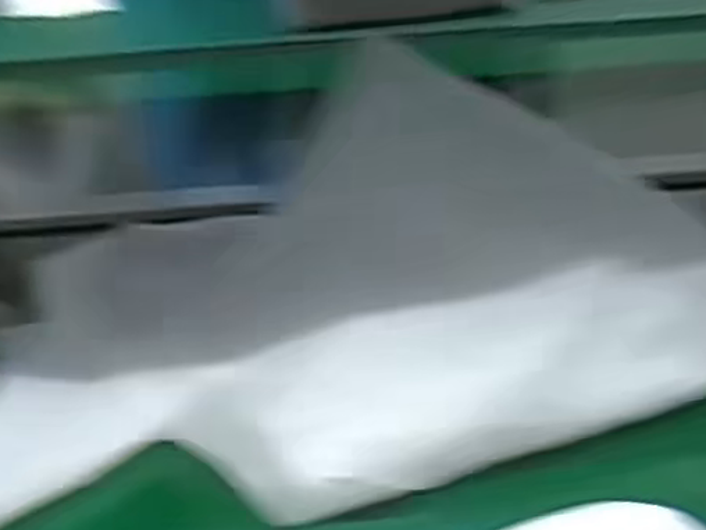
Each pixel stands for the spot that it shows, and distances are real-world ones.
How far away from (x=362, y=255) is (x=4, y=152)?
1.64m

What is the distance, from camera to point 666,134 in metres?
1.99

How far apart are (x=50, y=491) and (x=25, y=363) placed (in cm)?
8.6

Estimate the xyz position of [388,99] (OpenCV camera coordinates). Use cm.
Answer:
(2.2, -10.3, 61.5)

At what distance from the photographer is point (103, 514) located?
53.8 cm

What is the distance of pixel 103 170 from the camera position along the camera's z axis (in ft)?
6.75

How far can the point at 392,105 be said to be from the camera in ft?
2.02

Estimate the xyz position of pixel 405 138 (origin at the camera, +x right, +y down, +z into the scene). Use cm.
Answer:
(3.2, -7.8, 60.9)

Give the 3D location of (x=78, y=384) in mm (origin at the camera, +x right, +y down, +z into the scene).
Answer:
(-173, 76, 565)

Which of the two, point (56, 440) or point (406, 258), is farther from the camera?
point (406, 258)

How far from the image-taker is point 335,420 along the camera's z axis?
56.6 cm

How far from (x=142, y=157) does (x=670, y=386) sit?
171.2 cm

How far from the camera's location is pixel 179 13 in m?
1.54

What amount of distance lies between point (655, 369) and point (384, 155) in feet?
0.71

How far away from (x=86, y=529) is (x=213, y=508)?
0.255ft

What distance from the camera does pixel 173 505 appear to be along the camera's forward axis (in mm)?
552

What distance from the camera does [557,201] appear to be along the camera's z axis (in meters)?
0.56

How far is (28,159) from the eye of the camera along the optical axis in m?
2.03

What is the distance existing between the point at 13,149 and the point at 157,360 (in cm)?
160.5
